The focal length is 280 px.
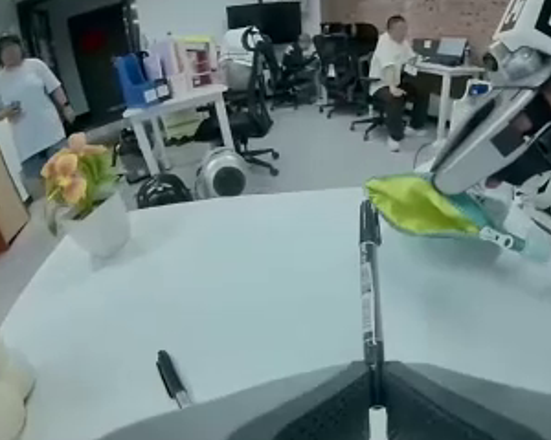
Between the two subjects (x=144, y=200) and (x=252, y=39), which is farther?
(x=252, y=39)

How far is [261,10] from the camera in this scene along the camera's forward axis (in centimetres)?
385.5

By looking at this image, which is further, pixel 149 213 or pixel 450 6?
pixel 450 6

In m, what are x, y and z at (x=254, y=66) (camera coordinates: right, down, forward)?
(-0.196, -1.080, 1.900)

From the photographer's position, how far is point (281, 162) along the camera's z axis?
96.96 inches

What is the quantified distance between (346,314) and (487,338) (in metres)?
0.121

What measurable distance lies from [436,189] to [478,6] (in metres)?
3.223

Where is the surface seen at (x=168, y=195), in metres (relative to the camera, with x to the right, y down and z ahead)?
(-0.583, -0.133, 1.549)

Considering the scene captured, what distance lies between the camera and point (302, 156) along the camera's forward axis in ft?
8.172

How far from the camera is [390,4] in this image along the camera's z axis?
286.6 centimetres

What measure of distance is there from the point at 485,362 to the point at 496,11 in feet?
10.516

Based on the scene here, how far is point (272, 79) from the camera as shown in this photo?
406.0cm

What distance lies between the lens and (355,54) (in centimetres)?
285.6

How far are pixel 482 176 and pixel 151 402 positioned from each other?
0.310 metres

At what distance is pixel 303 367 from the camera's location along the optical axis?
19.4 centimetres

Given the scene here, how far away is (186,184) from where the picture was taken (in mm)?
2444

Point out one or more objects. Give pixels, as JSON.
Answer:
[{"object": "pen", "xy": [371, 285]}]

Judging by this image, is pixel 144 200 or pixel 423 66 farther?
pixel 423 66
